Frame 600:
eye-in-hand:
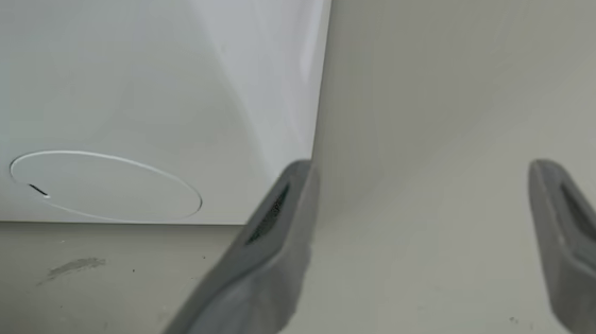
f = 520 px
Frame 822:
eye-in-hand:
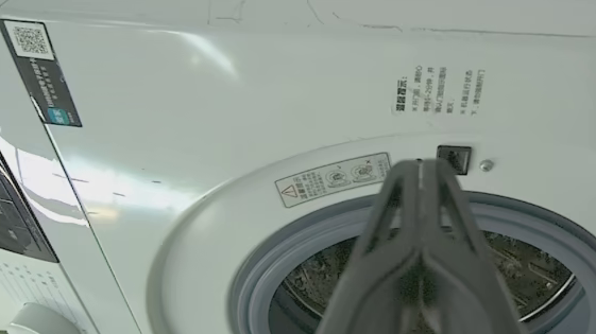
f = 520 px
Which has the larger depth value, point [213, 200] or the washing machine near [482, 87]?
point [213, 200]

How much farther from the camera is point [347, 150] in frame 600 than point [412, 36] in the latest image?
21.7 centimetres

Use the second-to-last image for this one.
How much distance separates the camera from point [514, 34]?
51.1 centimetres

